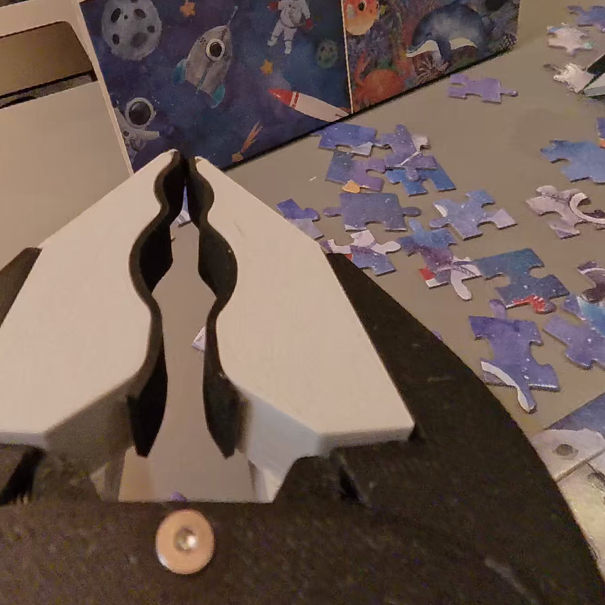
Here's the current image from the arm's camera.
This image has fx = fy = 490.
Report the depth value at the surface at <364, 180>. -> Approximately 287 mm
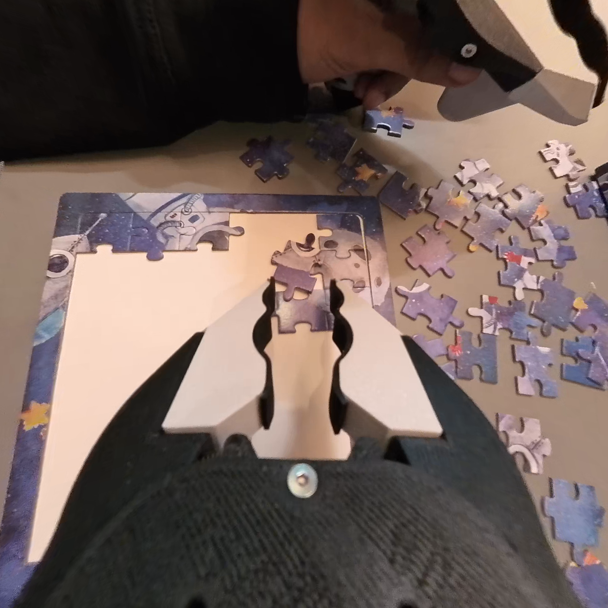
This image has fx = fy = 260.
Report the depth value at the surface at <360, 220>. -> Approximately 182 mm
